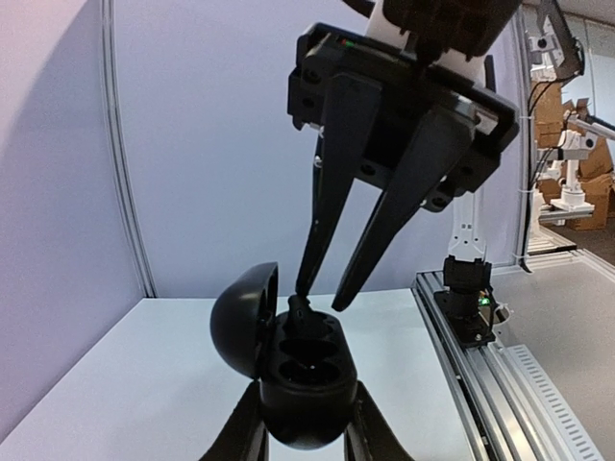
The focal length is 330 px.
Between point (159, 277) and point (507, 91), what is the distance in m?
1.03

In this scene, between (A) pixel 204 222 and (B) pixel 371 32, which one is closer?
(B) pixel 371 32

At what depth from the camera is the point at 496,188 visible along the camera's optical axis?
2.328 ft

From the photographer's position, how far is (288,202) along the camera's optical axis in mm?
766

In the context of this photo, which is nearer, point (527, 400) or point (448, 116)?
point (448, 116)

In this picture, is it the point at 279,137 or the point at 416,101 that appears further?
the point at 279,137

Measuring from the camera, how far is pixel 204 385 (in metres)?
0.48

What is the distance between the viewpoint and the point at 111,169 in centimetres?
75.1

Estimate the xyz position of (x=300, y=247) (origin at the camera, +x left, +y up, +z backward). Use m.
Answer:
(0.011, -0.053, -0.791)

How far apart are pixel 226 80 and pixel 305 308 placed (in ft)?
2.37

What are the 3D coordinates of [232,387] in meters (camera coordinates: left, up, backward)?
(0.117, -0.262, -0.477)

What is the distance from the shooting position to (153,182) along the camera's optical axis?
2.574 ft

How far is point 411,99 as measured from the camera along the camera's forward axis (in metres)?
0.11

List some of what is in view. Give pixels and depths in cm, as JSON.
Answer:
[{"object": "open charging case", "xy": [306, 379], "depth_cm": 7.3}, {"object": "black earbud", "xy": [300, 311], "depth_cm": 10.4}]

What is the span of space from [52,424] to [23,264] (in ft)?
0.95

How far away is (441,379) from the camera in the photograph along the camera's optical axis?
0.44 meters

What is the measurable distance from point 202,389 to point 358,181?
21.03 inches

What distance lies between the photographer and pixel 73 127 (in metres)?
0.60
